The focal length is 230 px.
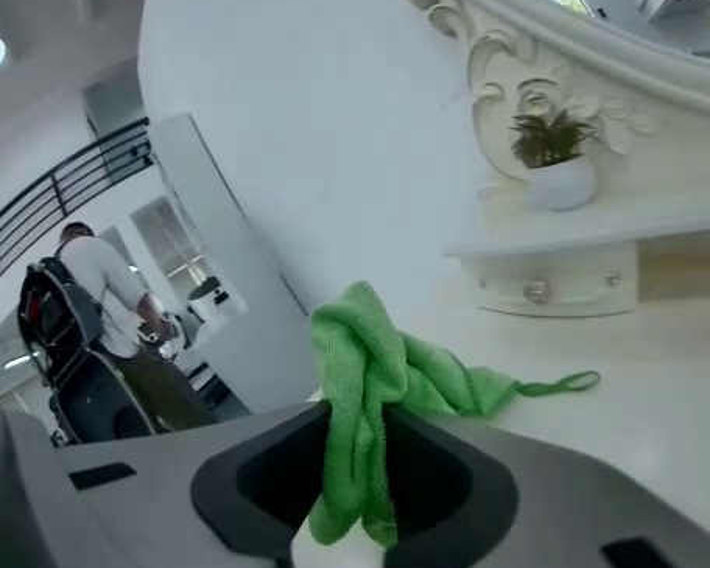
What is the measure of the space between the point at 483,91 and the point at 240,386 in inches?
56.02

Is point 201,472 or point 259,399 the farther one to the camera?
point 259,399

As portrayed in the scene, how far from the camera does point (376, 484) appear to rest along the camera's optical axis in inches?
3.47

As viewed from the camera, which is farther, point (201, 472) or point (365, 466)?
point (365, 466)

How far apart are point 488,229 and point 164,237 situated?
12.460 ft

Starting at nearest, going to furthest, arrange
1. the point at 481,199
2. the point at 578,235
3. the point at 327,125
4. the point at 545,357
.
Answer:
the point at 578,235
the point at 545,357
the point at 481,199
the point at 327,125

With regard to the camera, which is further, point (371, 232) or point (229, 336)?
point (229, 336)

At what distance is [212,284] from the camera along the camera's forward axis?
2.10m

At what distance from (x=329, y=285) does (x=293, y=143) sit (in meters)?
0.52

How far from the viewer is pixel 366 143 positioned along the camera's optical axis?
0.42 metres

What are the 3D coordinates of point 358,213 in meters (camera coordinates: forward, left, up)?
(0.553, -0.009, 0.169)

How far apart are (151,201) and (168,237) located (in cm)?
59.4

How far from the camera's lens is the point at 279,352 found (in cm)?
125.5

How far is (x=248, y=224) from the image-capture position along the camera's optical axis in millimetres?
1186

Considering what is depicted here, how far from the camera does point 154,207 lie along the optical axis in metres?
2.54

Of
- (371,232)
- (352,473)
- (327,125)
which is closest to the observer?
(352,473)

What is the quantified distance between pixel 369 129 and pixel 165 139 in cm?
126.7

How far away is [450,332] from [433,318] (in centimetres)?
4.4

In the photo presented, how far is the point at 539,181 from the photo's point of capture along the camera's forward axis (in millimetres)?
172

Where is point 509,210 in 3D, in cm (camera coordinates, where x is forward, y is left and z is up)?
(24.7, -18.8, 8.9)

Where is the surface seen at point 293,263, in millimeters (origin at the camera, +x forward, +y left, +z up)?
(1053, 281, 92)

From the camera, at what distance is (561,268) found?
163mm

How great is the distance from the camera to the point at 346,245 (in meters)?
0.67
